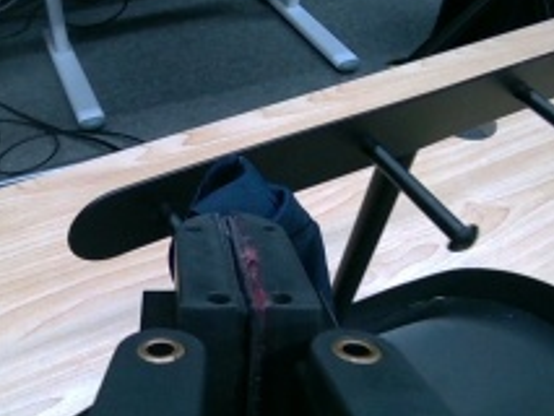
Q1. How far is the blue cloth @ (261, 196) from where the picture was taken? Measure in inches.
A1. Estimated at 5.1 inches.

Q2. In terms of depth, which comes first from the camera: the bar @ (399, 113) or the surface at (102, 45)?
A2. The bar @ (399, 113) is closer to the camera.

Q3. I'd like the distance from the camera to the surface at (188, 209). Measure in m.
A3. It's roughly 0.135 meters from the lens.

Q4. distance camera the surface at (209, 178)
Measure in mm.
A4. It's 129 millimeters away.

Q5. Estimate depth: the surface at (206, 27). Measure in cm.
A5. 173.1 centimeters, roughly.

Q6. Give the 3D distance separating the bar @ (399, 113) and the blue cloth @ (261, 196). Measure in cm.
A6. ~6.3 centimeters

